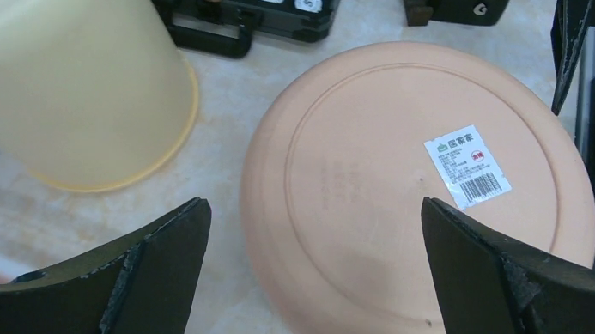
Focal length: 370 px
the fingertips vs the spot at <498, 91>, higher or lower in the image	lower
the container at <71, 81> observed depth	29.7 cm
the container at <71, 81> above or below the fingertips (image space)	above
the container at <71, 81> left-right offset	19.6 cm left
